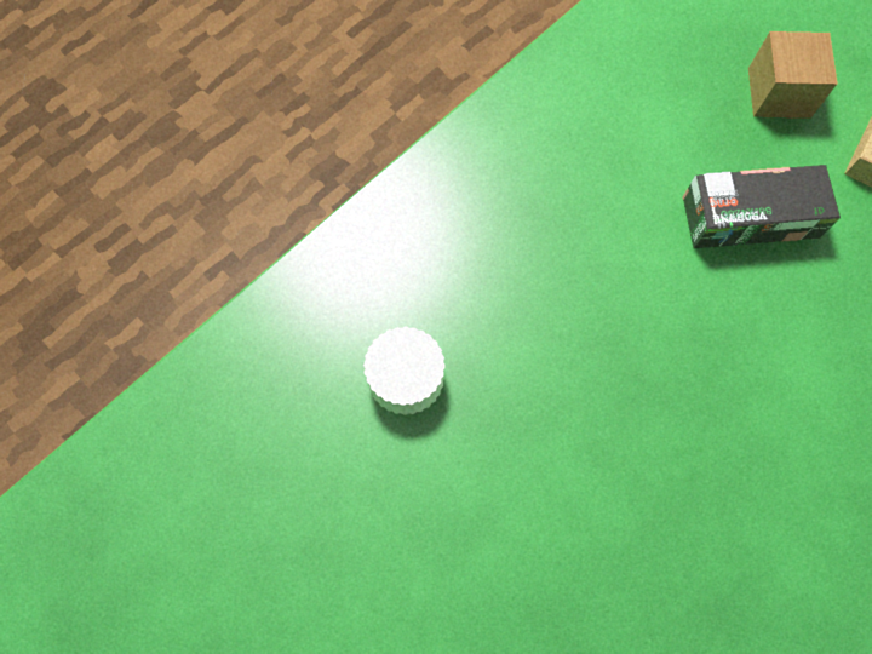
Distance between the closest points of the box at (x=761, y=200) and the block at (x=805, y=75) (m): 0.04m
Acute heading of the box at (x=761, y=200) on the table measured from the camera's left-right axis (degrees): 5°
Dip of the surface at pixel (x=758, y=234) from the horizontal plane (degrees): 90°
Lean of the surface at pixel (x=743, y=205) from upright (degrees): 90°
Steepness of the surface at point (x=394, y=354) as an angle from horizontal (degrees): 0°
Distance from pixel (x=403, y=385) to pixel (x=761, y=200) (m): 0.21m
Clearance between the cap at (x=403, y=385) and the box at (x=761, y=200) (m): 0.15m
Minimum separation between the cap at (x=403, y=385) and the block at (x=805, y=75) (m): 0.23m
